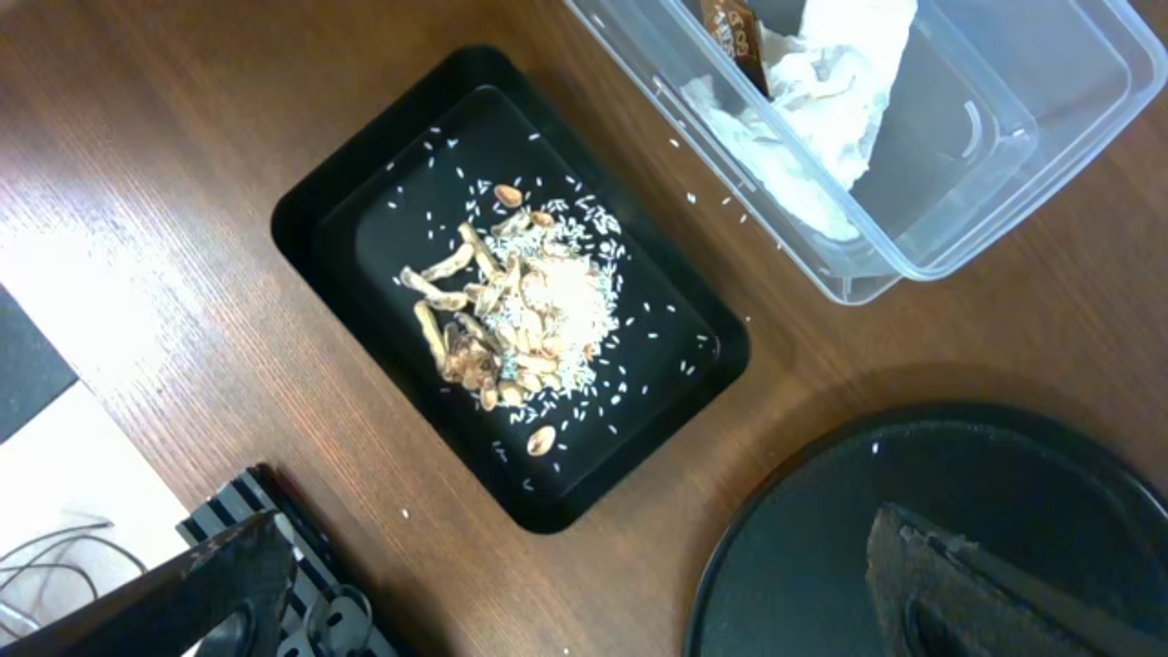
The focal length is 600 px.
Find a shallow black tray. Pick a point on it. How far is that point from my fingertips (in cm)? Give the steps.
Where the fingertips would meet: pixel (579, 540), depth ~ 9.5 cm
Shallow black tray: pixel (351, 225), depth ~ 40.6 cm
Ahead = object depth - fingertip depth = 40.6 - 9.5 = 31.1 cm
Right of the fingertips ~ -16.0 cm
Down from the fingertips ~ -10.6 cm
Straight-line distance = sqrt(ahead**2 + right**2 + down**2) = sqrt(31.1**2 + (-16.0)**2 + (-10.6)**2) = 36.5 cm
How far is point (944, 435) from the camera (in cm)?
40.4
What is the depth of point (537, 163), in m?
0.41
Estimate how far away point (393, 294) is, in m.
0.41
